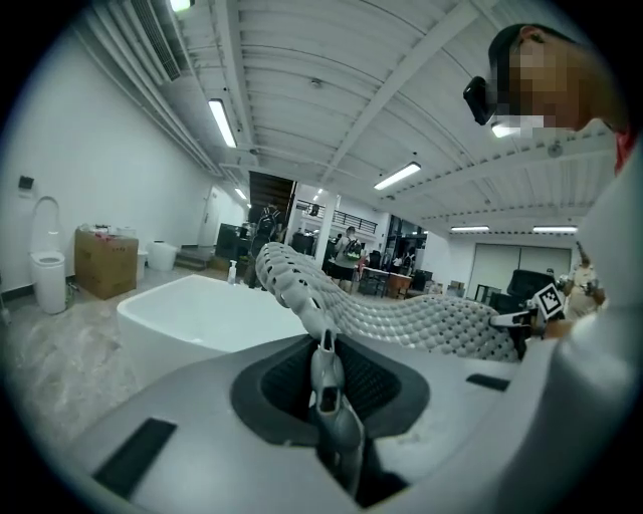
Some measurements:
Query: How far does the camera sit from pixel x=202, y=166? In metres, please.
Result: around 2.959 metres
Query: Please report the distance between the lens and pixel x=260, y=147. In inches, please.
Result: around 93.1 inches
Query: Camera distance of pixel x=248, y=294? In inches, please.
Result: around 37.9 inches
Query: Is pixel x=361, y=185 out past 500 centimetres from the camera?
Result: no
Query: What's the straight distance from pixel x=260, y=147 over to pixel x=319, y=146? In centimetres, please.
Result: around 112.1 centimetres
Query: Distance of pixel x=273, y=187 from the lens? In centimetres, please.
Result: around 402.4 centimetres
